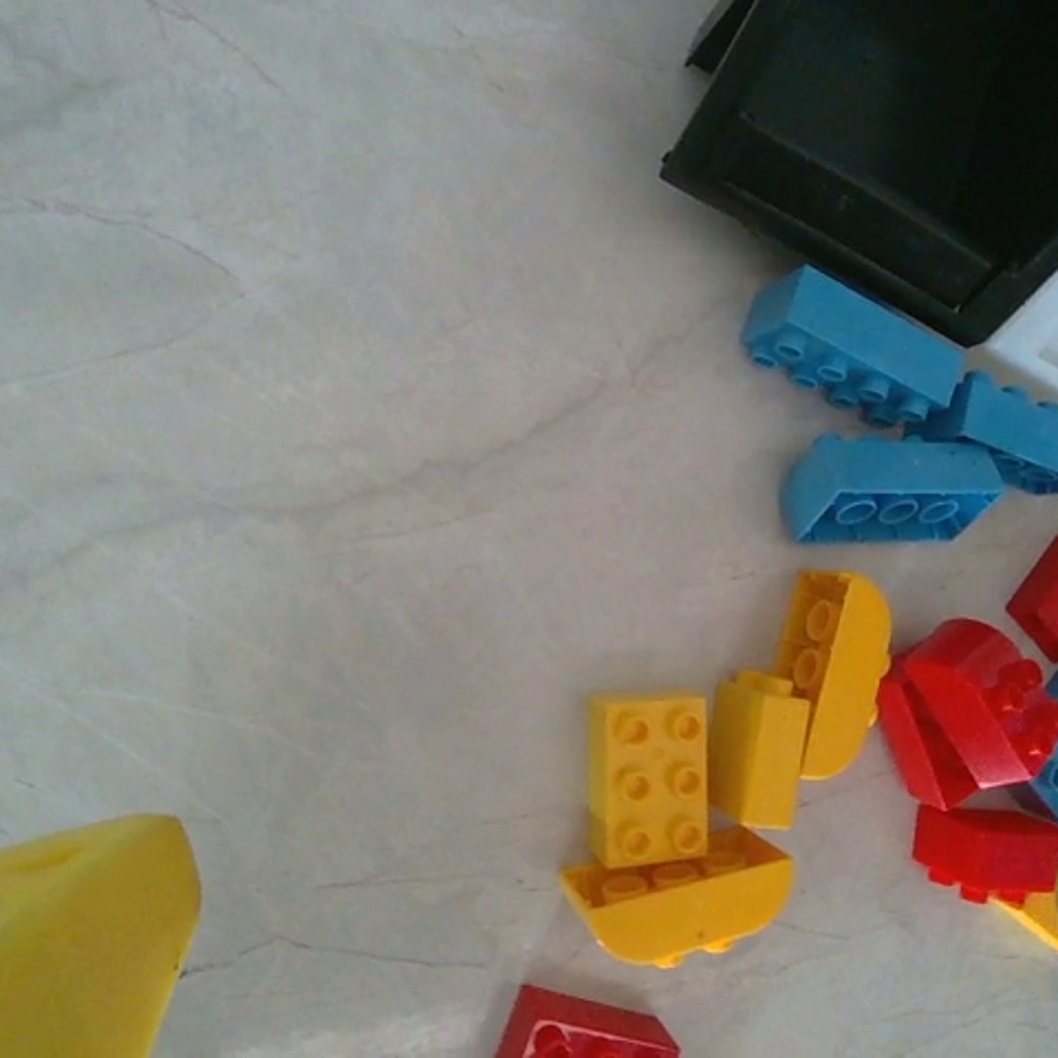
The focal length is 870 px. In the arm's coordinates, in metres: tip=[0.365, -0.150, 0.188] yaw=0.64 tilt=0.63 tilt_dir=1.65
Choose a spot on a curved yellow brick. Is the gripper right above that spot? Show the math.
Curved yellow brick: at (655, 915)
Spot straight below the gripper: (415, 691)
Offset right in the picture ≈ 0.061 m
Offset up in the picture ≈ -0.062 m
Picture right, in the arm's axes = (cos(yaw), sin(yaw)) = (cos(0.64), sin(0.64)) = (0.802, 0.597)
Picture up, in the arm's axes = (-sin(yaw), cos(yaw)) = (-0.597, 0.802)
Move = offset right × picture right + offset up × picture up = 0.061 × (0.802, 0.597) + (-0.062) × (-0.597, 0.802) = (0.086, -0.013) m
Target = tip + move = (0.365, -0.150) + (0.086, -0.013) = (0.451, -0.163) m
Distance to move = √(0.086² + (-0.013)²) = 0.087 m
Lined up (within 0.02 m)? 0.087 ≥ 0.02, so no
